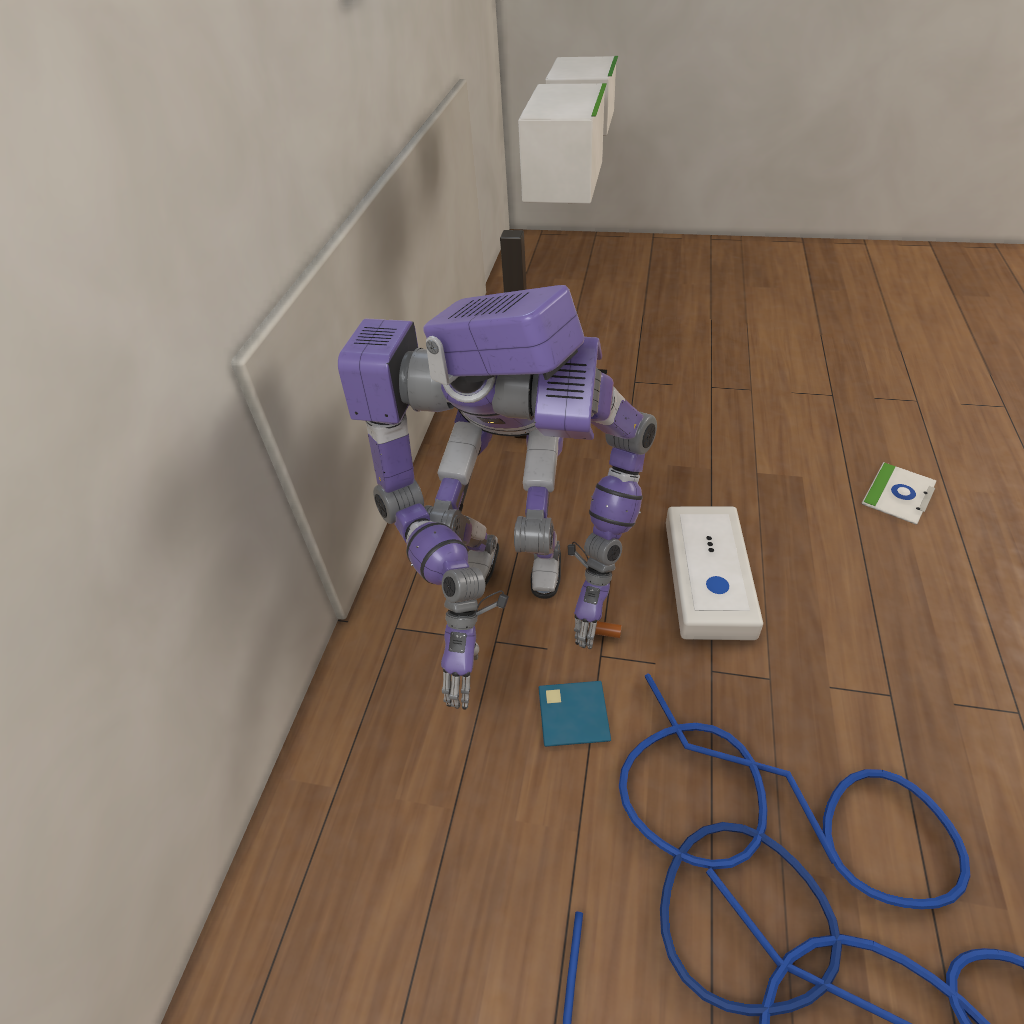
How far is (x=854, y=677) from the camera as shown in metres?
1.712

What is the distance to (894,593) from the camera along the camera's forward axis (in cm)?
187.6

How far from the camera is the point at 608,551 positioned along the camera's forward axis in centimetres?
162.3

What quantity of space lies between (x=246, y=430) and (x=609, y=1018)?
1310 mm

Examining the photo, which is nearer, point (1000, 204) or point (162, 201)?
point (162, 201)

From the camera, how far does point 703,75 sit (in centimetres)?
291.4

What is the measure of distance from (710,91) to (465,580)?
8.728 feet

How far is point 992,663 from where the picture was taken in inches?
67.55

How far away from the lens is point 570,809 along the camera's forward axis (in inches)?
60.30

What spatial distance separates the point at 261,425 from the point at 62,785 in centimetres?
72.0

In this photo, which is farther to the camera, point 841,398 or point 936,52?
point 936,52

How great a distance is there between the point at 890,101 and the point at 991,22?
380mm

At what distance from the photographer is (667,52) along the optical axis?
9.450 ft

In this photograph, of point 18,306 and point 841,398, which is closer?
point 18,306

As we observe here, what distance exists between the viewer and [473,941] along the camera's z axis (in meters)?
1.367

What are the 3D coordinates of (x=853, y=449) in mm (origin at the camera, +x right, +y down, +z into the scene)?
(1124, -206, 2276)

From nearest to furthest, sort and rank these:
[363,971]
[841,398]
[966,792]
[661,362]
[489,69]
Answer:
[363,971]
[966,792]
[841,398]
[661,362]
[489,69]

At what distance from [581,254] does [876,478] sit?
1.811 m

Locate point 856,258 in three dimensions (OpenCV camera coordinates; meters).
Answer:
(1.566, -1.152, 3.142)

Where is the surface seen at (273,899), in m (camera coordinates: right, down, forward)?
(-0.497, 0.808, 1.441)

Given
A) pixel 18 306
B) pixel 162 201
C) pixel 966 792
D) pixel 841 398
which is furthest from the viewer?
pixel 841 398

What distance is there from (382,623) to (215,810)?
0.630 m

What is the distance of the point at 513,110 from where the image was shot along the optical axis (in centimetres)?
315.4
